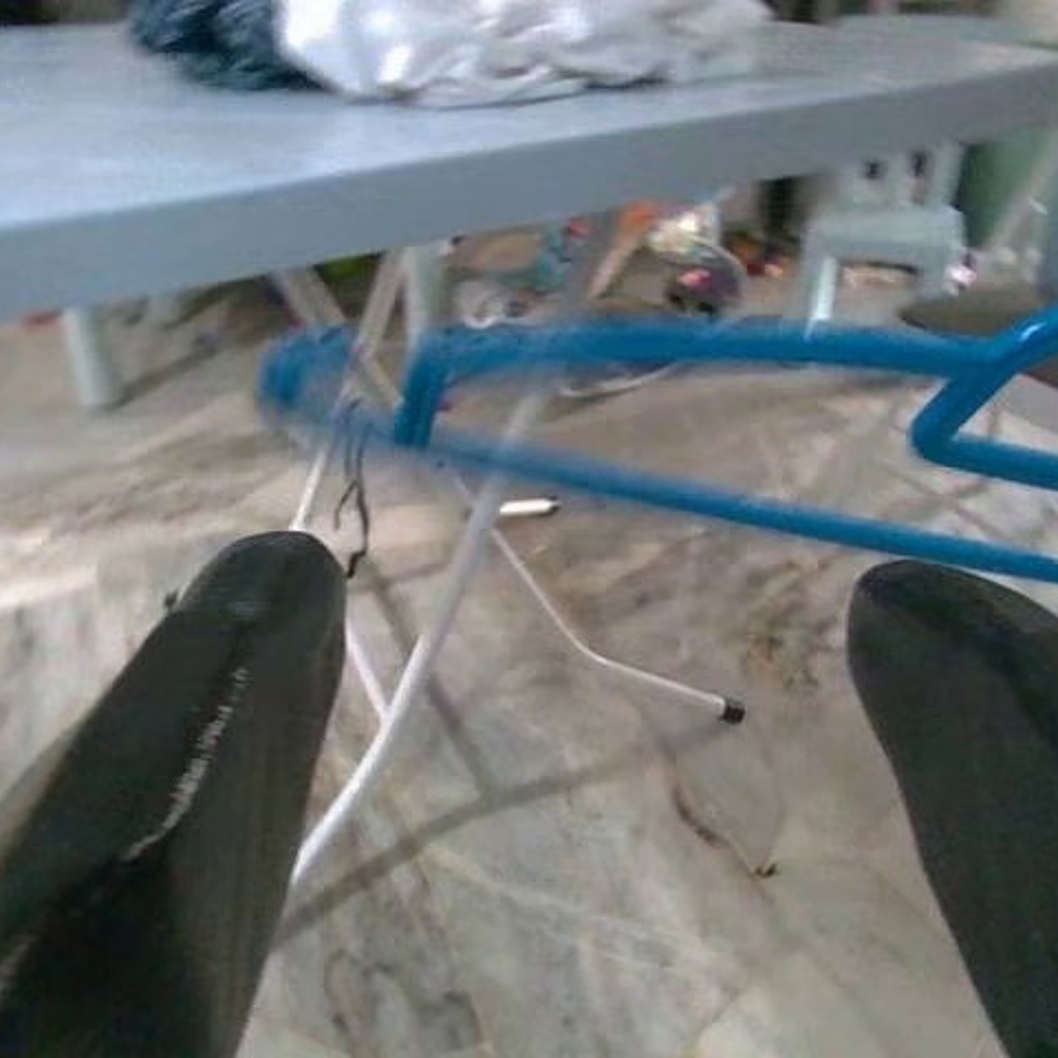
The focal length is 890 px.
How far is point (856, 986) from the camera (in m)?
0.842
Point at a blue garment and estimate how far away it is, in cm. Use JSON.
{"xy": [219, 42], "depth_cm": 59.2}
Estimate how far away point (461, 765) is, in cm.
104.5
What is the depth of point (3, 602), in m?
1.303
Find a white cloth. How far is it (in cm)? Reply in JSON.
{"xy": [439, 54], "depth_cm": 51.3}
